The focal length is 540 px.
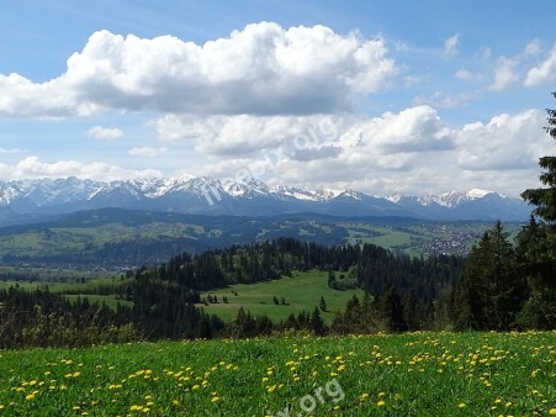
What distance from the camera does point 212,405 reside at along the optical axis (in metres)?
9.10

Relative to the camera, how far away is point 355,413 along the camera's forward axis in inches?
325

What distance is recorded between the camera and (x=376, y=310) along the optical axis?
72.6 m

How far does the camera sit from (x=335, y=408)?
28.1 ft

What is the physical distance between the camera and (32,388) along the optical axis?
10.5 meters

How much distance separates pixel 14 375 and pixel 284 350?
5776 mm

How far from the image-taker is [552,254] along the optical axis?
2166 centimetres

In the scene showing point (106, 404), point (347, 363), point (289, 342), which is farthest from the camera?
point (289, 342)

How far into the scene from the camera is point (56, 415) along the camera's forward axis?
29.7 ft

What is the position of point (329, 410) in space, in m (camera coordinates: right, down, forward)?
(0.82, 3.17, 8.54)

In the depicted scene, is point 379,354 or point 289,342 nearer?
point 379,354

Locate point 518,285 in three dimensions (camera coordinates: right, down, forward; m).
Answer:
(23.84, 7.65, 52.87)

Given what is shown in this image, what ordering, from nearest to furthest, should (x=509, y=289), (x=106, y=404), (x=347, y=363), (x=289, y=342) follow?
(x=106, y=404)
(x=347, y=363)
(x=289, y=342)
(x=509, y=289)

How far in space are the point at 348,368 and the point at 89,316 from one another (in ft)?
45.0

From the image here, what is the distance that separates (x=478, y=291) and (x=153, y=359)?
4799 centimetres

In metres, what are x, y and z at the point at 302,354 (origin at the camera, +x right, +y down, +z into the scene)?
(0.58, 3.32, 12.37)

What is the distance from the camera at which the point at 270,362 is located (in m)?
11.7

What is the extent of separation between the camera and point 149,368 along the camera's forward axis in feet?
38.4

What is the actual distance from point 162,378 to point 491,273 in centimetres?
4893

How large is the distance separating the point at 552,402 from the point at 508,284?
49515mm

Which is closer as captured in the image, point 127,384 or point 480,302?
point 127,384

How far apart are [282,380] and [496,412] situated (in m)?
3.93

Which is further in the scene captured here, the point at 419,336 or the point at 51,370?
the point at 419,336
